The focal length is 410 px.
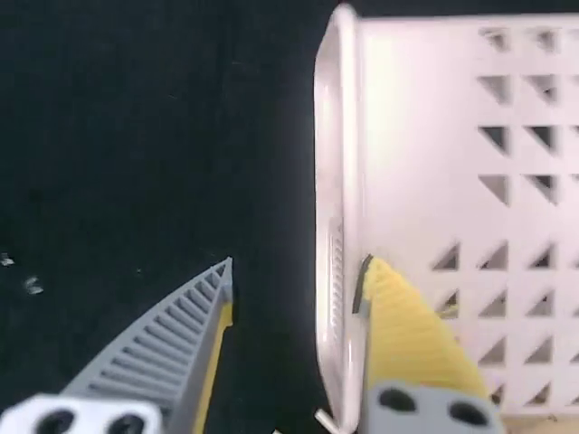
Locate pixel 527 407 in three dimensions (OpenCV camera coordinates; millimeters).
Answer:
(87, 69, 144)

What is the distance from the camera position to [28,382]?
0.652 ft

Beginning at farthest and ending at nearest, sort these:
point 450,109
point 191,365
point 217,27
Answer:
point 217,27
point 450,109
point 191,365

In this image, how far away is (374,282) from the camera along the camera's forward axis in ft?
0.378

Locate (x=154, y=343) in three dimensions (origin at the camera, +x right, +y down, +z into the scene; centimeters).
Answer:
(-2.8, 3.0, 9.3)

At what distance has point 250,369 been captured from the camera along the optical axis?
0.642 feet

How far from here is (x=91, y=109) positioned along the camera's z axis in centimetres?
19.0

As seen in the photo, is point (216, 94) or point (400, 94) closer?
point (400, 94)

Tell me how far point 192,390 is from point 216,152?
0.125 m

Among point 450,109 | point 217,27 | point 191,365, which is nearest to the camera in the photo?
point 191,365

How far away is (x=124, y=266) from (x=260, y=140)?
0.088 m

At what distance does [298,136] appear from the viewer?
0.628 ft

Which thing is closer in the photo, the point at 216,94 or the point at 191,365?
the point at 191,365

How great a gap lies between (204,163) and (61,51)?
0.267 ft

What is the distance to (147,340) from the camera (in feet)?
0.306

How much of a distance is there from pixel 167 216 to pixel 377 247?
0.103m

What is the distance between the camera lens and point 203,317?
103 mm

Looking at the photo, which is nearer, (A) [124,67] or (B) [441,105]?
(B) [441,105]

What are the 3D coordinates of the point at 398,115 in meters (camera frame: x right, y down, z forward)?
(0.039, -0.032, 0.135)

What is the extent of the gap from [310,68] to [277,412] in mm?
163

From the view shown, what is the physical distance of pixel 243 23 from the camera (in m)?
0.188

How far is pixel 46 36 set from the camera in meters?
0.188

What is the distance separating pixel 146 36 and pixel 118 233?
0.301 ft
